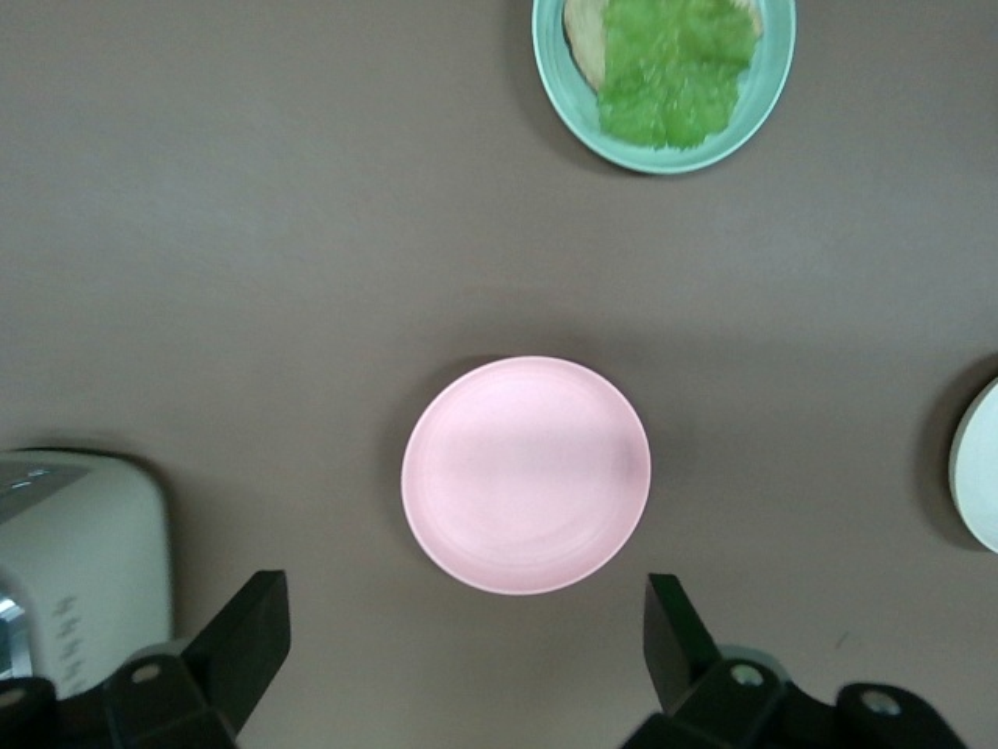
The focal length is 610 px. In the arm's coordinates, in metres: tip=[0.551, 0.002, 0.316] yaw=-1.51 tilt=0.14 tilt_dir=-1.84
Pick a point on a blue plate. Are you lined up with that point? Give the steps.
Blue plate: at (760, 86)
Going straight down, the gripper lands at: (437, 412)
Gap right in the picture ≈ 0.247 m
Gap up in the picture ≈ 0.238 m
Picture right, in the arm's axes = (cos(yaw), sin(yaw)) = (cos(-1.51), sin(-1.51)) = (0.061, -0.998)
Picture up, in the arm's axes = (-sin(yaw), cos(yaw)) = (0.998, 0.061)
Move = gap right * picture right + gap up * picture up = 0.247 * (0.061, -0.998) + 0.238 * (0.998, 0.061) = (0.253, -0.232) m
Target = tip + move = (0.551, 0.002) + (0.253, -0.232) = (0.804, -0.230) m
Length of the move = sqrt(0.253^2 + (-0.232)^2) = 0.343 m
Lined up (within 0.02 m)? 0.343 >= 0.02, so no
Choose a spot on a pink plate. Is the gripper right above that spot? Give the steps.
Pink plate: at (527, 461)
Going straight down, the gripper lands at: (437, 412)
Gap right in the picture ≈ 0.071 m
Gap up in the picture ≈ -0.045 m
Picture right, in the arm's axes = (cos(yaw), sin(yaw)) = (cos(-1.51), sin(-1.51)) = (0.061, -0.998)
Picture up, in the arm's axes = (-sin(yaw), cos(yaw)) = (0.998, 0.061)
Move = gap right * picture right + gap up * picture up = 0.071 * (0.061, -0.998) + (-0.045) * (0.998, 0.061) = (-0.041, -0.074) m
Target = tip + move = (0.551, 0.002) + (-0.041, -0.074) = (0.510, -0.072) m
Length of the move = sqrt((-0.041)^2 + (-0.074)^2) = 0.085 m
Lined up (within 0.02 m)? 0.085 >= 0.02, so no
